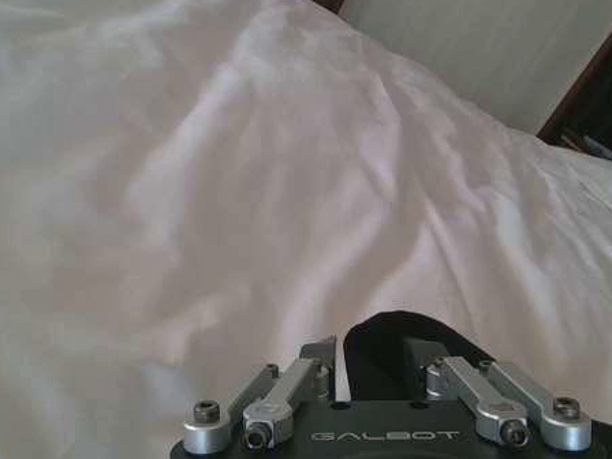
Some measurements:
From where the camera is, is the point at (x=60, y=414) the more distant one compared to the point at (x=506, y=167)? Reply YES or NO. Answer: NO.
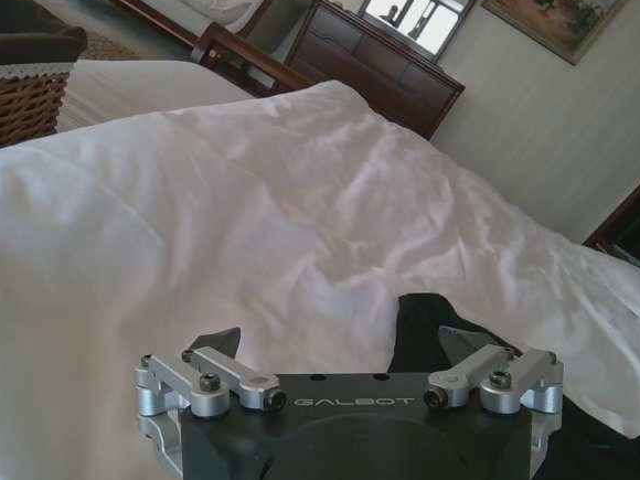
From where the camera is, is the point at (x=10, y=68) the more distant one compared to the point at (x=123, y=19)? Reply YES or NO. Answer: NO.
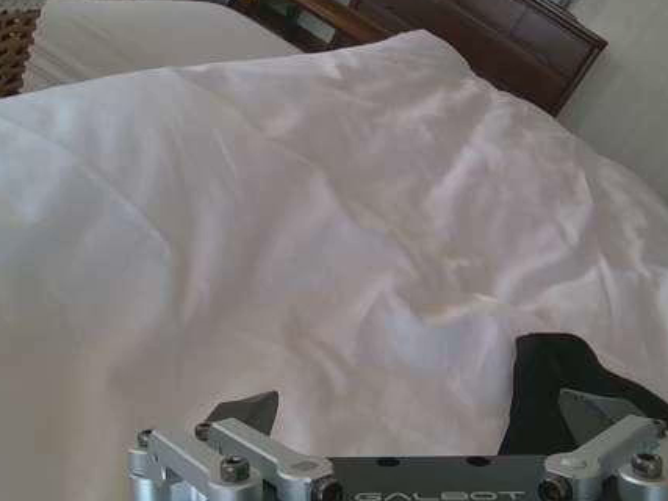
From where the camera is, is the point at (x=443, y=367) the more distant one compared to the point at (x=498, y=110)? Reply YES or NO. Answer: NO.
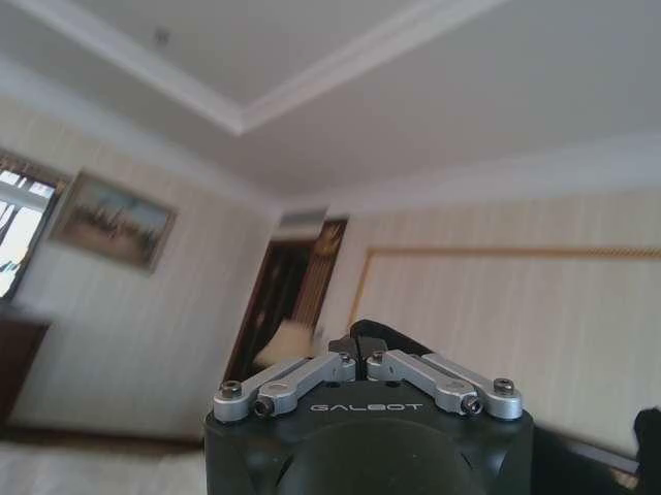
From where the camera is, is the point at (x=444, y=343) the more distant one compared to the framed painting at pixel (x=113, y=220)? Reply YES or NO. Answer: NO.
